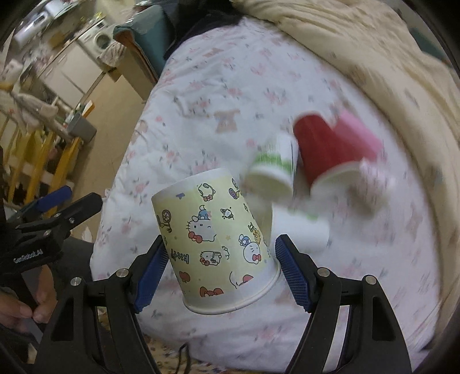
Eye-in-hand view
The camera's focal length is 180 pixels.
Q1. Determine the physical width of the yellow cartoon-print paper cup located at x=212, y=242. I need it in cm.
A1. 5.3

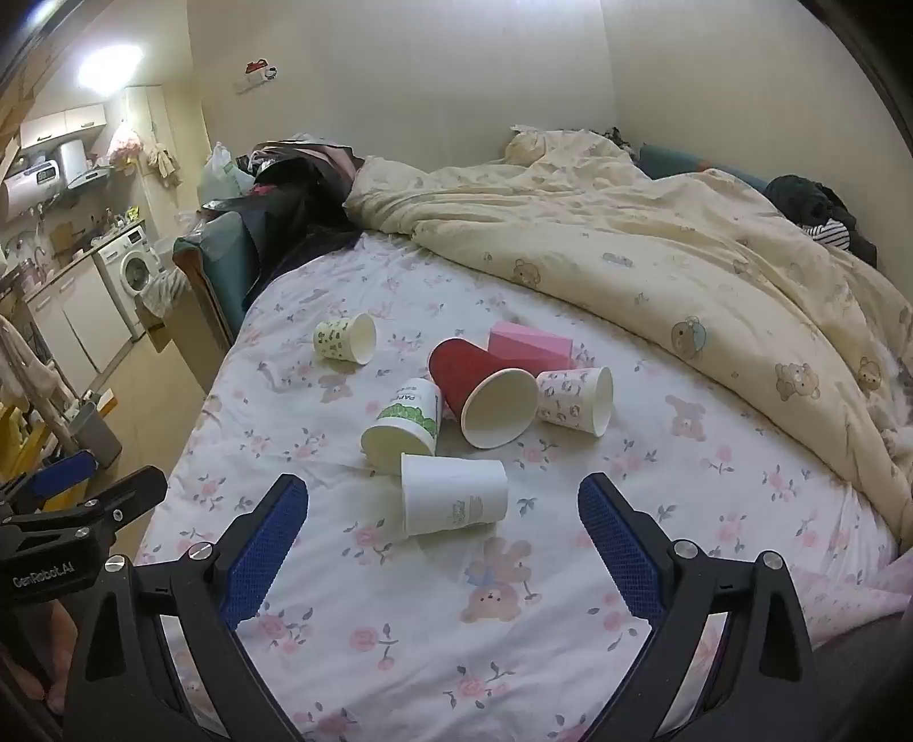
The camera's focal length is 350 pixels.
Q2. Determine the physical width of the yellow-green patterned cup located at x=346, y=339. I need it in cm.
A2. 5.8

